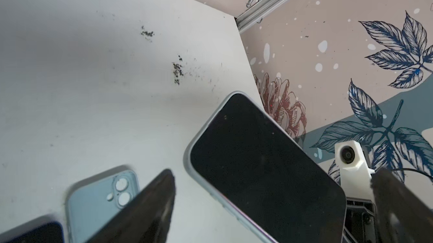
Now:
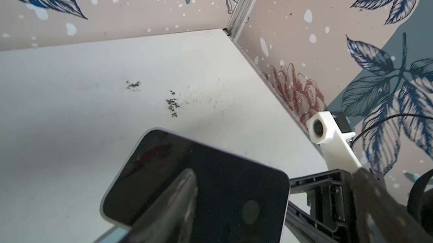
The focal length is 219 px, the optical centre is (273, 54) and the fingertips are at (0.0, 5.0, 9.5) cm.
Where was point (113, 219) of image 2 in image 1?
[196, 171]
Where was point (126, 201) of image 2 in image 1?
[208, 157]
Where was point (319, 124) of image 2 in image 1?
[349, 152]
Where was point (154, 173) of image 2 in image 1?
[238, 138]
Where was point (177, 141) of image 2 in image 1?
[260, 116]
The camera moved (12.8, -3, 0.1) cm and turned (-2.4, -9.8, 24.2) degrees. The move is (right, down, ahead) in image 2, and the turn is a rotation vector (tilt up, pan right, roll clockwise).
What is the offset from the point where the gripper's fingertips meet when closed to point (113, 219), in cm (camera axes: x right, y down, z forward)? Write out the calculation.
Same point in image 1: (196, 171)
Lens distortion: small
Without the rotation = (196, 171) rotated by (2.4, 9.8, -24.2) degrees = (286, 170)
Shift in x = 286 - 113 = 173 px
Pixels from centre = 286 - 273 = 13 px
Depth = (focal length * move right - pixels from centre * move ahead) / shift = (219 * 12.8 - 13 * 0.1) / 173 = (2803.2 - 1.3) / 173 = 2801.9 / 173 = 16.2 cm
Right of the camera ~ -11.9 cm
Down from the camera ~ 11.5 cm
From the fingertips = (right, down, depth) - fingertips = (-11.9, 11.5, 16.2) - (0.0, 5.0, 9.5) = (-11.9, 6.5, 6.7) cm
Between the fingers? no
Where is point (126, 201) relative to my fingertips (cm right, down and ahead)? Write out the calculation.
Same point in image 1: (208, 157)
Lens distortion: small
Without the rotation = (208, 157) rotated by (2.4, 9.8, -24.2) degrees = (291, 154)
Shift in x = 291 - 126 = 165 px
Pixels from centre = 291 - 273 = 18 px
Depth = (focal length * move right - pixels from centre * move ahead) / shift = (219 * 12.8 - 18 * 0.1) / 165 = (2803.2 - 1.8) / 165 = 2801.4 / 165 = 17.0 cm
Right of the camera ~ -11.5 cm
Down from the camera ~ 10.8 cm
From the fingertips = (right, down, depth) - fingertips = (-11.5, 10.8, 17.0) - (0.0, 5.0, 9.5) = (-11.5, 5.8, 7.5) cm
Between the fingers? no
